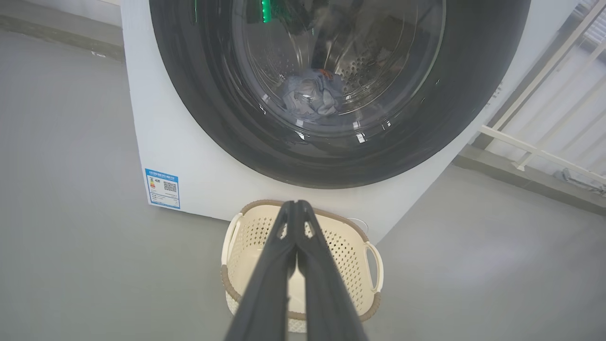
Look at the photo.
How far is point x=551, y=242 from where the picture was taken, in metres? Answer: Somewhere near 1.080 m.
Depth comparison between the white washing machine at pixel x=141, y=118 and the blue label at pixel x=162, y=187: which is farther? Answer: I think the blue label.
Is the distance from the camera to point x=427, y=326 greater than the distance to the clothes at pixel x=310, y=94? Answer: Yes
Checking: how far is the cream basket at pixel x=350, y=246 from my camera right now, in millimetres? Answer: About 548 mm from the camera.
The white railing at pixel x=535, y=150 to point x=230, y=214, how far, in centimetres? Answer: Somewhere around 175.4 cm.
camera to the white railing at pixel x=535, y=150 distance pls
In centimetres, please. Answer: 132.7 cm.
